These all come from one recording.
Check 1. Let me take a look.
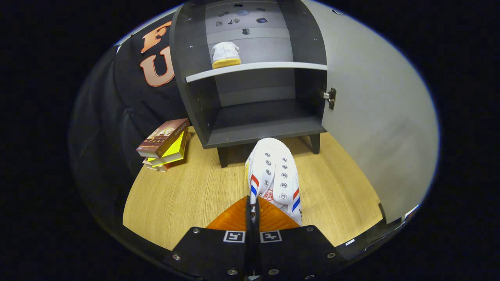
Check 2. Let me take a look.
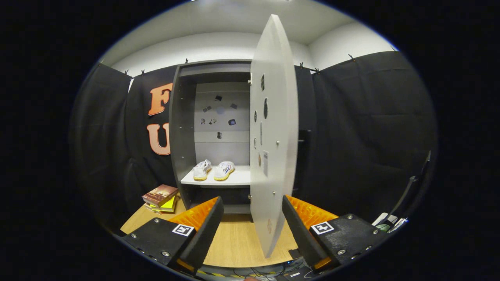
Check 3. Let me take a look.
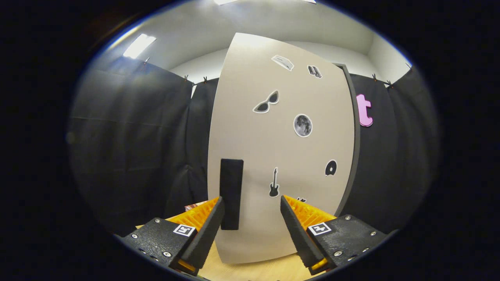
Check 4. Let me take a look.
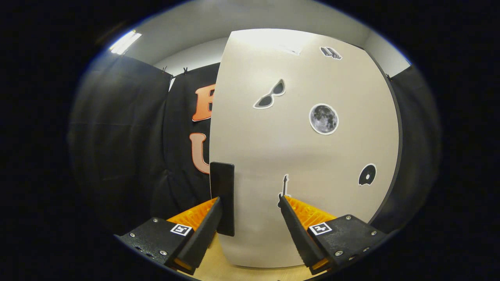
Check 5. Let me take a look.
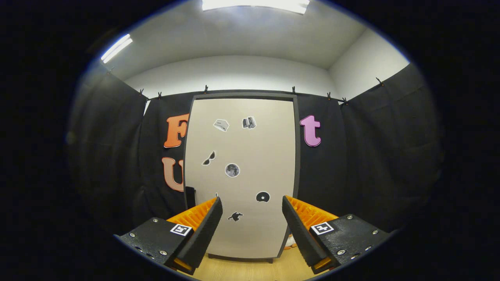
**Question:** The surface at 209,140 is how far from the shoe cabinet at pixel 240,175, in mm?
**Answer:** 158

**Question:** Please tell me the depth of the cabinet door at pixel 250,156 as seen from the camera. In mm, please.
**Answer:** 377

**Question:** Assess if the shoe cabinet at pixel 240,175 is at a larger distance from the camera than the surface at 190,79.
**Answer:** no

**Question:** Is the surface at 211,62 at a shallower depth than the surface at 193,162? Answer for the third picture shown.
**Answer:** no

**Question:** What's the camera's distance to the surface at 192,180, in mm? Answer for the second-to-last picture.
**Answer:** 748

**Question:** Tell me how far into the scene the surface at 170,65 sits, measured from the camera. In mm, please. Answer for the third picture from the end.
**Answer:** 1664

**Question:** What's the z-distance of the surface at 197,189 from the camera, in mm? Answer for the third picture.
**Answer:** 983

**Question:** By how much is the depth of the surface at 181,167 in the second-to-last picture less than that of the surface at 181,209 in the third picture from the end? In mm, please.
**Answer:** 117

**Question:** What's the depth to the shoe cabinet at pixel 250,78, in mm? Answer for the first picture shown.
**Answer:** 456

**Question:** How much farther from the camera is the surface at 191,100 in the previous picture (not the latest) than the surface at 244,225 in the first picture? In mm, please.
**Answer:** 692

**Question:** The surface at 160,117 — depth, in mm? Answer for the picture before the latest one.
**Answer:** 776

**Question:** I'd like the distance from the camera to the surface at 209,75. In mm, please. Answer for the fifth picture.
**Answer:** 1215

